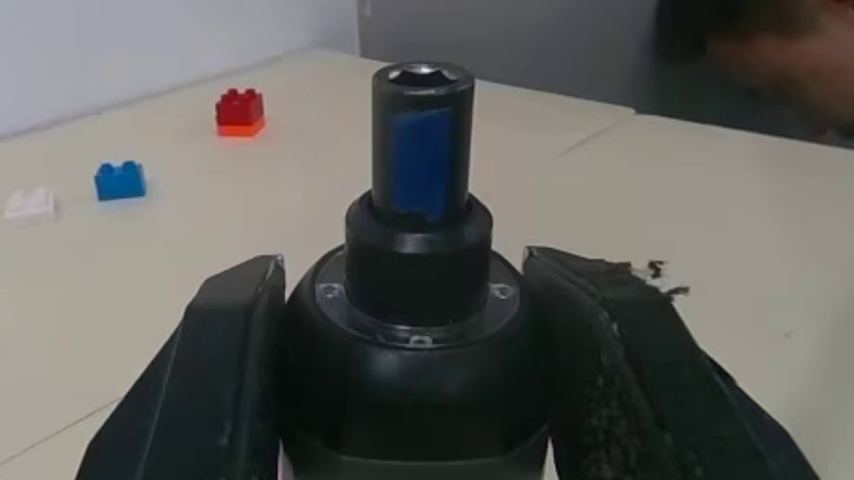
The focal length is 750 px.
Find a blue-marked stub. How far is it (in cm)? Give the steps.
Location: (422, 135)
Edge pixels: (422, 112), (422, 214)
Size in pixels = 214 - 112 = 102 px
True size: about 1.1 cm
Depth = focal length * true size / size in pixels = 750 * 1.1 / 102 = 8.1 cm
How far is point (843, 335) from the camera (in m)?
0.30
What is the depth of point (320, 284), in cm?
8.5
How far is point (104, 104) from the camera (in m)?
0.66
